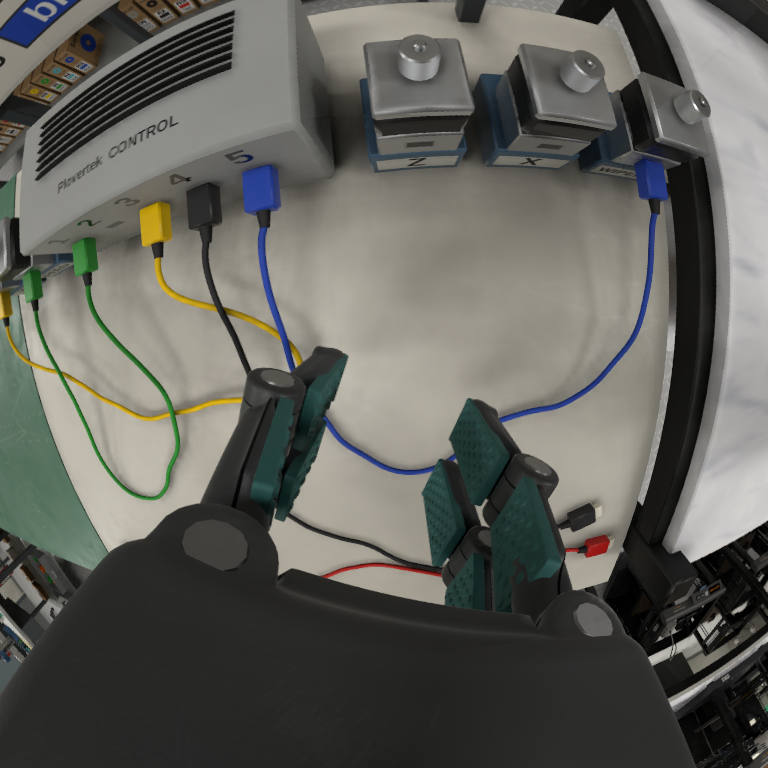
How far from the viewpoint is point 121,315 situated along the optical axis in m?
0.219

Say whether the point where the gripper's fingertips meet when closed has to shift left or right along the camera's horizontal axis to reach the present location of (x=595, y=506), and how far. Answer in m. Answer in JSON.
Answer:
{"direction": "right", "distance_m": 0.181}

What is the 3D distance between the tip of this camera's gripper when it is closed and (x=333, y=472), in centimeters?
13.5

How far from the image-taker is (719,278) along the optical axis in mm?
153

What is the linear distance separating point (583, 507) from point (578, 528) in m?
0.019

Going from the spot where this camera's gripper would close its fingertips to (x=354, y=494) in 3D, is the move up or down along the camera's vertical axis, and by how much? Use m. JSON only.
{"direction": "down", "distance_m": 0.061}

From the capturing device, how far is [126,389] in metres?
0.239

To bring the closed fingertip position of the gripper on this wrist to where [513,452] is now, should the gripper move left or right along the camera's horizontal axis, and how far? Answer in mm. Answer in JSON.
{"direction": "right", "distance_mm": 39}

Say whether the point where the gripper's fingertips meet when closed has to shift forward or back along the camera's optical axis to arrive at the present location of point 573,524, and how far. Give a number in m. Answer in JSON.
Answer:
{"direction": "forward", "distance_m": 0.117}

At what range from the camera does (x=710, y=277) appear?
0.524ft

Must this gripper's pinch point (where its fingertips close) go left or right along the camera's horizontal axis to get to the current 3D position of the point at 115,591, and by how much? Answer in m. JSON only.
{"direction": "left", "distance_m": 0.026}

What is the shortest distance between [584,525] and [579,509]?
1.6cm

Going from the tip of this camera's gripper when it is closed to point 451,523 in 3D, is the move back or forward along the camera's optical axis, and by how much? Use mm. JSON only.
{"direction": "back", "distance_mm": 18}

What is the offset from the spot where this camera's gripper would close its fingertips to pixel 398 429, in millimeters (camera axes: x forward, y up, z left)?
(109, -7, -9)

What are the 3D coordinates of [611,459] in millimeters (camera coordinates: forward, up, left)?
(238, -63, -189)

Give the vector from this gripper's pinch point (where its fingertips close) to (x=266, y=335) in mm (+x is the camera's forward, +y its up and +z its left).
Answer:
(93, 57, 80)

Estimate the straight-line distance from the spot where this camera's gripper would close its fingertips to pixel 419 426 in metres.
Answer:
0.111

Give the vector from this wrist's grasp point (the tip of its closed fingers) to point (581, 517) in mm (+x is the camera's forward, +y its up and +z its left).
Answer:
(115, -88, -165)

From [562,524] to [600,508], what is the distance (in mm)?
37

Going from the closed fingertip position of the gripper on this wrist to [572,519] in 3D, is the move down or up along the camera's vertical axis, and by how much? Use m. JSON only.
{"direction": "down", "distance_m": 0.090}
